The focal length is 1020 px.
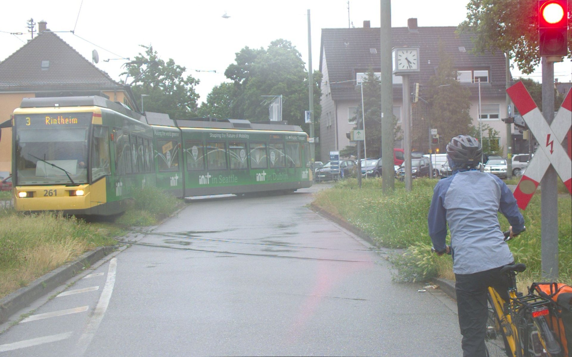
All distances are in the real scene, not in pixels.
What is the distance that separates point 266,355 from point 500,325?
2.11 m

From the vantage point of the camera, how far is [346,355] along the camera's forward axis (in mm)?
7955

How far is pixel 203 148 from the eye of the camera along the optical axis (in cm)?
4072

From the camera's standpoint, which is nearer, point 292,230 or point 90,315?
point 90,315

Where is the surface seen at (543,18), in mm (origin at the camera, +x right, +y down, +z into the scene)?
(9468, -5665, 37248)

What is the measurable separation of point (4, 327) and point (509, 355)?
4577mm

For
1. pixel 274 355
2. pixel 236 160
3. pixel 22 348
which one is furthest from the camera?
pixel 236 160

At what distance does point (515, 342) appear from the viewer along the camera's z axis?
5.75m

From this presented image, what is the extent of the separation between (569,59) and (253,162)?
45.7 ft

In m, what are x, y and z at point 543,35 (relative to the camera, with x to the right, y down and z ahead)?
(9.53, -5.08, 37.49)

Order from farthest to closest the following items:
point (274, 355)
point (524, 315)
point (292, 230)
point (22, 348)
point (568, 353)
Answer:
point (292, 230), point (22, 348), point (274, 355), point (524, 315), point (568, 353)

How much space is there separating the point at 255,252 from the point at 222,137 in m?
25.4

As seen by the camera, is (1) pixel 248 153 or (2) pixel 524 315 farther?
(1) pixel 248 153

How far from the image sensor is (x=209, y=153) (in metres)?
41.3

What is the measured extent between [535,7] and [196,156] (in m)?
14.4

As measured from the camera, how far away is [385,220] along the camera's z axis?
19989 millimetres

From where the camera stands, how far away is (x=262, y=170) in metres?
44.8

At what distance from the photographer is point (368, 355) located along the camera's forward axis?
26.1ft

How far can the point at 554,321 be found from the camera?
5382 millimetres

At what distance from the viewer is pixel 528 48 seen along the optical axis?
36913mm

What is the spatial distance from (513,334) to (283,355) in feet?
7.89

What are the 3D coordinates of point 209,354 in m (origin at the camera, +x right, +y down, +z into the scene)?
(-0.58, 1.40, 8.00)

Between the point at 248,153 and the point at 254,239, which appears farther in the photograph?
the point at 248,153
